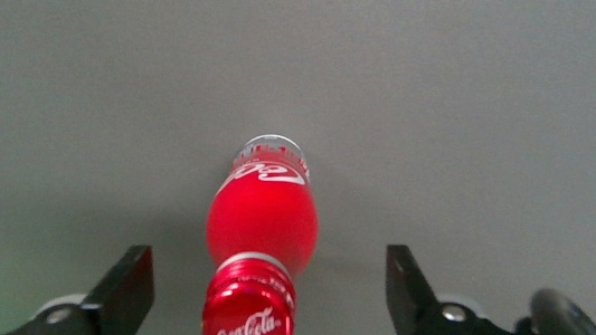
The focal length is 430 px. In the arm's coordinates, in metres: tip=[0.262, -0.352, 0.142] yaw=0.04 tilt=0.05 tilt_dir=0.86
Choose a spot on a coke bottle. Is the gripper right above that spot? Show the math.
Coke bottle: at (261, 239)
Going straight down, the gripper lands at: (264, 255)
Offset right in the image ≈ -0.001 m
Offset up in the image ≈ 0.006 m
Image right, in the arm's axes = (cos(yaw), sin(yaw)) = (cos(0.04), sin(0.04)) = (0.999, 0.040)
Image up, in the arm's axes = (-sin(yaw), cos(yaw)) = (-0.040, 0.999)
Move = offset right × image right + offset up × image up = -0.001 × (0.999, 0.040) + 0.006 × (-0.040, 0.999) = (-0.001, 0.006) m
Goal = tip + move = (0.262, -0.352) + (-0.001, 0.006) = (0.261, -0.346) m
Distance to move = √((-0.001)² + 0.006²) = 0.006 m
Lined up (within 0.02 m)? 0.006 < 0.02, so yes
